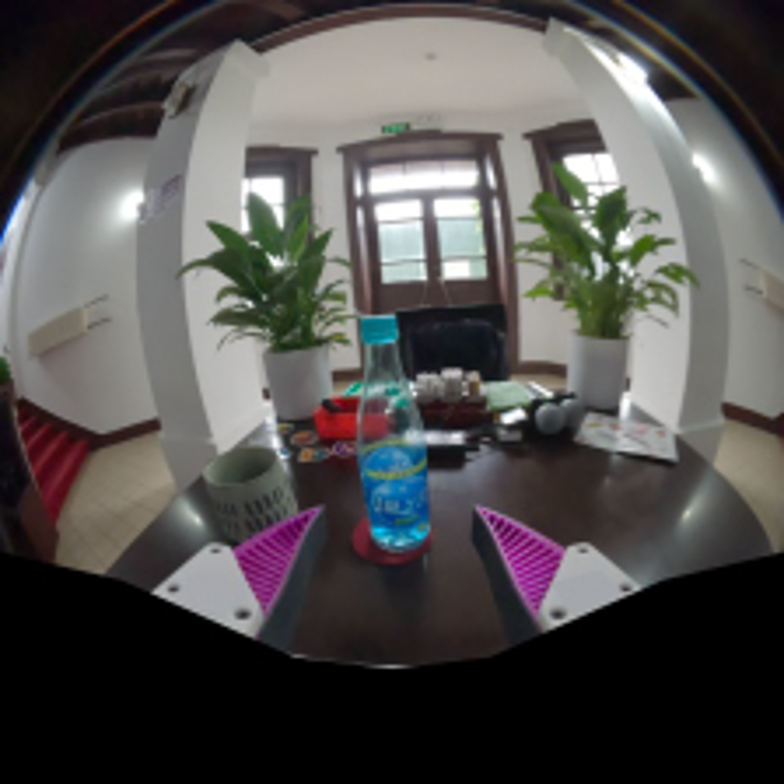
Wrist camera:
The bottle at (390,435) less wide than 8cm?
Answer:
yes
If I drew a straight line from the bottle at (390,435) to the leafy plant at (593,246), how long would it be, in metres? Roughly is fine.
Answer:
0.62m
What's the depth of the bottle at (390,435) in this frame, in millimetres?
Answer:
247mm
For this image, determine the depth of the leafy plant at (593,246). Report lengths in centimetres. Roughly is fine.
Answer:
51cm
